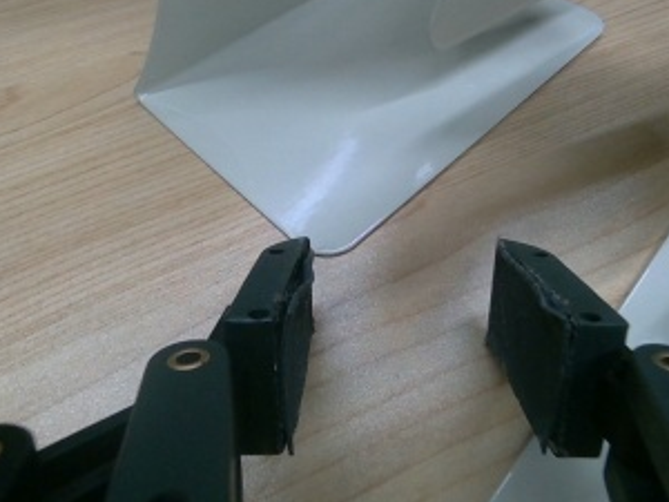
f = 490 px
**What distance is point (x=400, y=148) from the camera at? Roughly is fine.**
14 cm.

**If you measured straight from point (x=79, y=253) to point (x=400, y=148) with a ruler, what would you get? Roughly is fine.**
9 cm.

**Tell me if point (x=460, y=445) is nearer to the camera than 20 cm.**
Yes.

